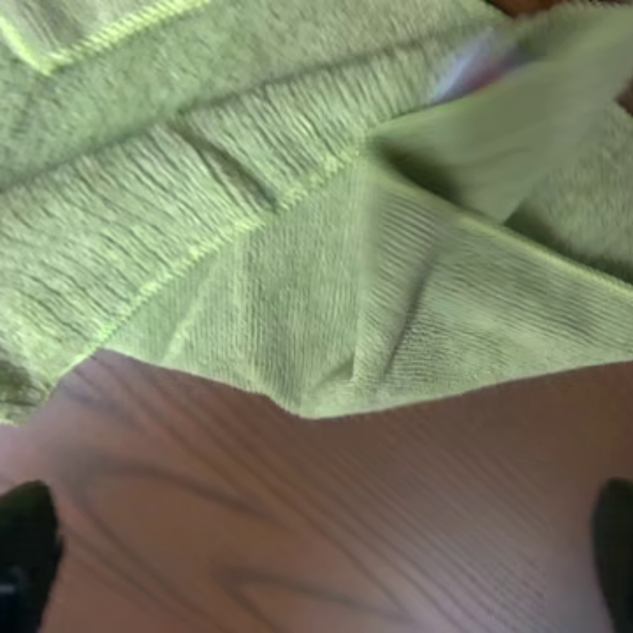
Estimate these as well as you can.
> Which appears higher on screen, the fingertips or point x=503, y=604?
the fingertips
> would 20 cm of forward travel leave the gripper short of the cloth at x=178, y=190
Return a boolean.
false
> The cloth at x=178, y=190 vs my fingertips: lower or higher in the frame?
higher
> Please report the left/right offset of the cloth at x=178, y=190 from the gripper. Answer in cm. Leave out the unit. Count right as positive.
-4.5
